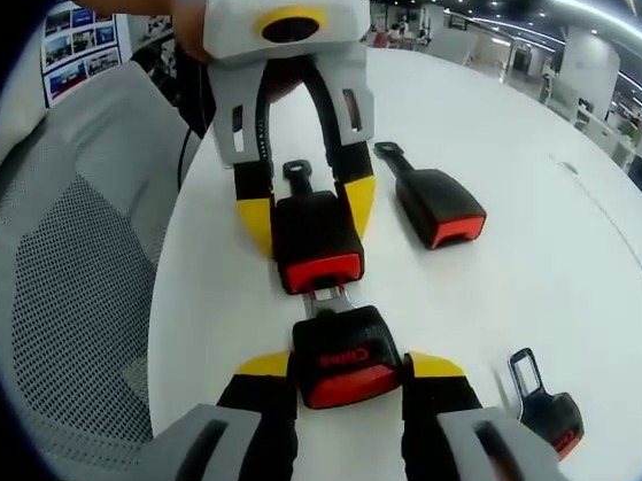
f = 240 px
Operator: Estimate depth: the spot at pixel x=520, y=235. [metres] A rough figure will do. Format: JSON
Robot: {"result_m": 0.17}
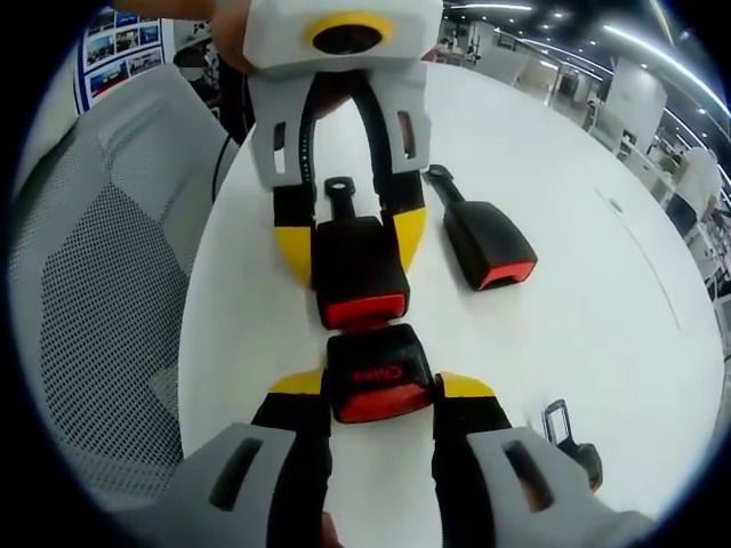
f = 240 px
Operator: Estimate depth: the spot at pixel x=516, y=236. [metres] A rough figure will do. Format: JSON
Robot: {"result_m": 0.15}
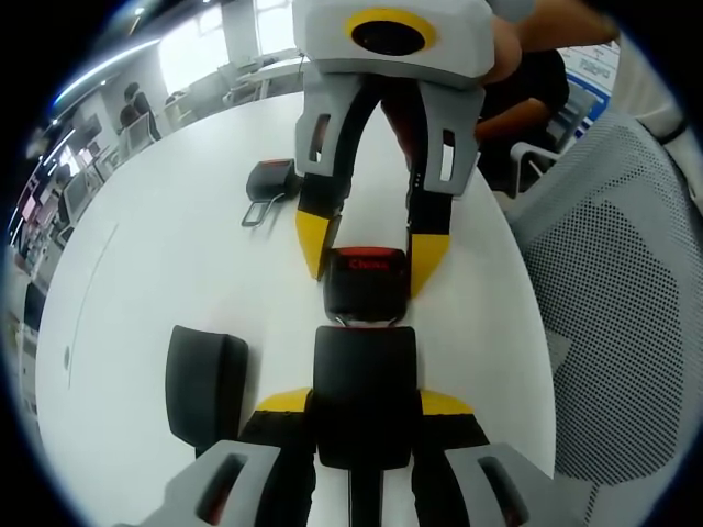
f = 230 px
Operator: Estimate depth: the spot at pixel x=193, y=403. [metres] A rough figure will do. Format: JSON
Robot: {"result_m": 0.09}
